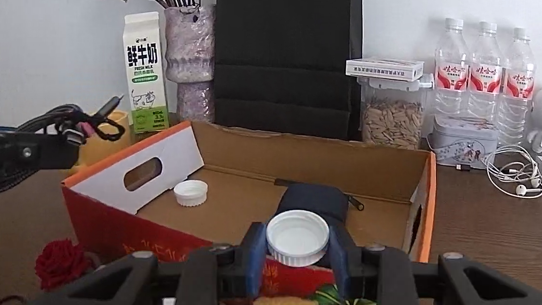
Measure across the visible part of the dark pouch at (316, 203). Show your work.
Physical size ≈ 7.0 cm
Edges: (282, 195), (347, 210)
Size in pixels = √((347 - 282)² + (210 - 195)²) = 67 px
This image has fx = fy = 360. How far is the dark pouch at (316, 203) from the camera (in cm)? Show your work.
Depth = focal length · physical size / size in pixels = 360 · 7.0 / 67 = 37.6 cm
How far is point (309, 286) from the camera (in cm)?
21.3
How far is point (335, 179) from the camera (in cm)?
43.5
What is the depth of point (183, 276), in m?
0.079
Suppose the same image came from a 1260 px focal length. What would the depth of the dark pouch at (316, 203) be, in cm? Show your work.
Depth = focal length · physical size / size in pixels = 1260 · 7.0 / 67 = 131.6 cm
